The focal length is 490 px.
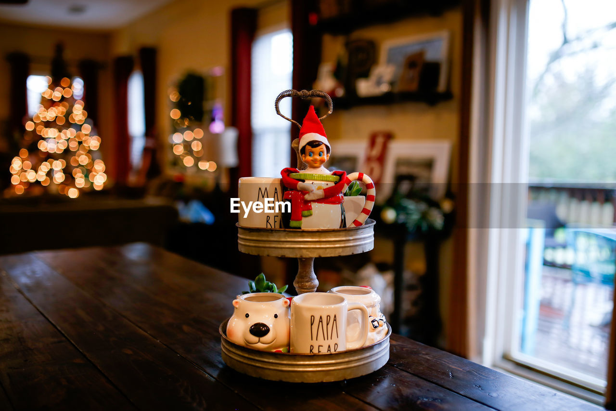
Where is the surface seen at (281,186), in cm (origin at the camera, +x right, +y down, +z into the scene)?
(-5, -4, 92)

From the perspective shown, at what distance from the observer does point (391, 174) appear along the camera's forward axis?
124 inches

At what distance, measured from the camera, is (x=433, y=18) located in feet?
9.80

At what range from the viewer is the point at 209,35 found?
5504 mm

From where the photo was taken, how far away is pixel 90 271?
1687mm

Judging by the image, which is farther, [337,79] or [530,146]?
[337,79]

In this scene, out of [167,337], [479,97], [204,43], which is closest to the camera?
[167,337]

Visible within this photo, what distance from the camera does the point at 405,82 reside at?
298 centimetres

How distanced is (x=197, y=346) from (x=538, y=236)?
2.39m

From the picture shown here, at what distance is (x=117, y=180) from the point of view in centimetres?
767

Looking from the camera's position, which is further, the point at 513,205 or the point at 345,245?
the point at 513,205

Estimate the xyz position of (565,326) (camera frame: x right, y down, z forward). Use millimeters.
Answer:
(1521, 714, 2879)

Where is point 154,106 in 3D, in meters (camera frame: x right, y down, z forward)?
(-2.11, -1.36, 6.70)

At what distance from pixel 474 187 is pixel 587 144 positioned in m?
0.59

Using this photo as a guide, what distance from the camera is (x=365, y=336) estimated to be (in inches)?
34.3

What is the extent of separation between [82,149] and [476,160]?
6556mm

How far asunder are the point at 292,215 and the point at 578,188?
2.29 m

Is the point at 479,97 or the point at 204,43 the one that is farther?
the point at 204,43

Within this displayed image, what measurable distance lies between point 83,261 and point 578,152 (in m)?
2.40

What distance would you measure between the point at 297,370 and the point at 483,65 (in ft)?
7.46

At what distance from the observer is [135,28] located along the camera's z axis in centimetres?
742

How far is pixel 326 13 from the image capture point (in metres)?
3.48

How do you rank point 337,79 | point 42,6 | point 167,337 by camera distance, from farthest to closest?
point 42,6 → point 337,79 → point 167,337
